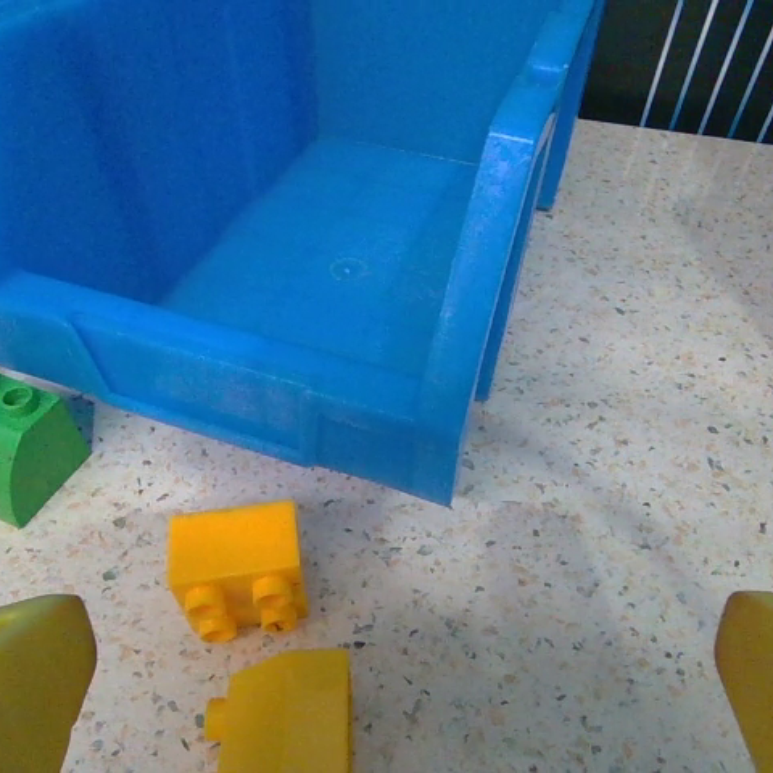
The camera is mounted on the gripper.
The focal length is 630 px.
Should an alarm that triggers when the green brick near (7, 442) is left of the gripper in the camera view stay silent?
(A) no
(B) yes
A

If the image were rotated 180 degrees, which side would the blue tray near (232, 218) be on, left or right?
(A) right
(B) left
A

